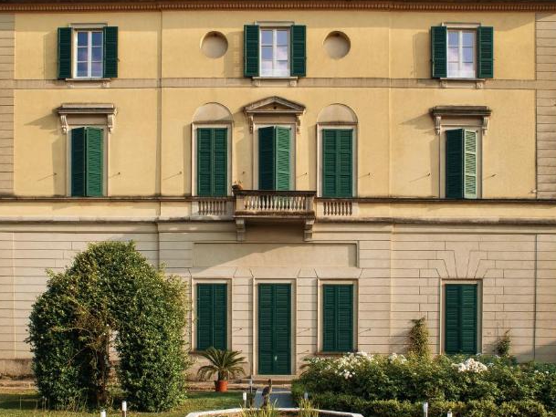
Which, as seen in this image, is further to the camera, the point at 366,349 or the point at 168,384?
the point at 366,349

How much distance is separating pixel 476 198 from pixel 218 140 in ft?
29.1

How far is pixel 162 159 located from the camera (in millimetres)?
23791

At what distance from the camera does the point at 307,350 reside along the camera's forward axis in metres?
23.3

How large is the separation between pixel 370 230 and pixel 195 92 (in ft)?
24.7

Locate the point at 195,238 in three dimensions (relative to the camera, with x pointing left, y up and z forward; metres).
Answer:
(2.74, -1.00, 23.54)

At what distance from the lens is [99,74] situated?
24.1 metres

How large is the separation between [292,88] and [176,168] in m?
4.77

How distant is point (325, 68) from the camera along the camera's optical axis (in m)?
24.1

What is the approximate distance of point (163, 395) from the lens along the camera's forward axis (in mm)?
16803

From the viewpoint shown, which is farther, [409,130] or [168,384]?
[409,130]

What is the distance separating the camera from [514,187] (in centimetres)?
2384

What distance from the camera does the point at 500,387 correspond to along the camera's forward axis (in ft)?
51.4

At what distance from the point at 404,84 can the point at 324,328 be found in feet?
28.5

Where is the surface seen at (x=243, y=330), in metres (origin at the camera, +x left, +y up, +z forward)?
(1.15, -4.04, 23.42)

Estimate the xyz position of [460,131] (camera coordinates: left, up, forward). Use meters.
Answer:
(-6.10, 2.57, 23.60)

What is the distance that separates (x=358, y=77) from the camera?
2403cm

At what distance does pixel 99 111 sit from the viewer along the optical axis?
2363 cm

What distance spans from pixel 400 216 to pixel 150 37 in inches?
413

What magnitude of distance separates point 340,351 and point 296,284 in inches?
104

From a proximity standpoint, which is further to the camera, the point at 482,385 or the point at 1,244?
the point at 1,244
